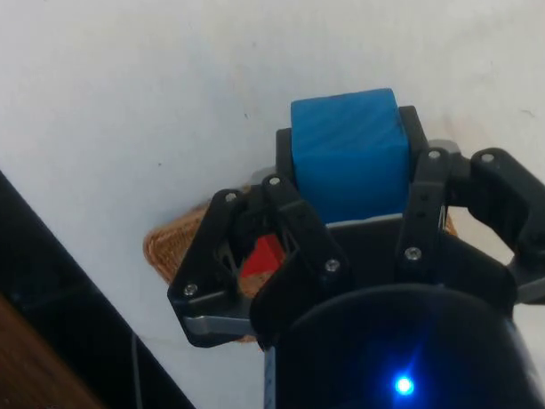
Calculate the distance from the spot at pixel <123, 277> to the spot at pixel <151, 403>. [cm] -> 37.5 cm
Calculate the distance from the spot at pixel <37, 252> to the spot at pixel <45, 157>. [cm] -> 21.3 cm
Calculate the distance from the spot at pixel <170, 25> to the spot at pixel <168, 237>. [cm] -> 20.0 cm
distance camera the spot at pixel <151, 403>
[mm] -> 955 mm
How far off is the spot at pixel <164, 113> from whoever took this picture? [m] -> 0.536 m
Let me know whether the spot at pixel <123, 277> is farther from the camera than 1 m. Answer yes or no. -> no
